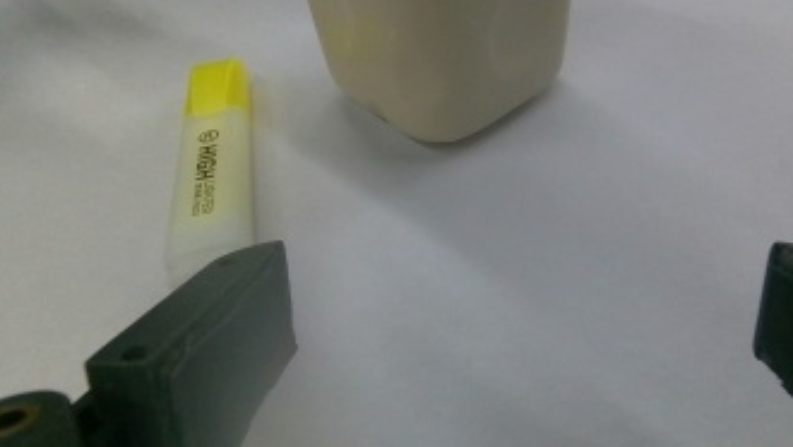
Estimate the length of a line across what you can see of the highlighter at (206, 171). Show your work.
Real size ≈ 2.5 cm
Edges: (176, 171), (251, 171)
Size in pixels = 251 − 176 = 75 px
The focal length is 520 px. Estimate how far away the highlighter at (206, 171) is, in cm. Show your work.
Distance from the camera = focal length × real size / size in pixels = 520 × 2.5 / 75 = 17.3 cm
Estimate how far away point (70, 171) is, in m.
0.202
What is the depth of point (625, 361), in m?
0.140
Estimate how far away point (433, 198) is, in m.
0.184
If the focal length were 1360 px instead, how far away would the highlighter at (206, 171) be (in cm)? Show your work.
Distance from the camera = focal length × real size / size in pixels = 1360 × 2.5 / 75 = 45.3 cm
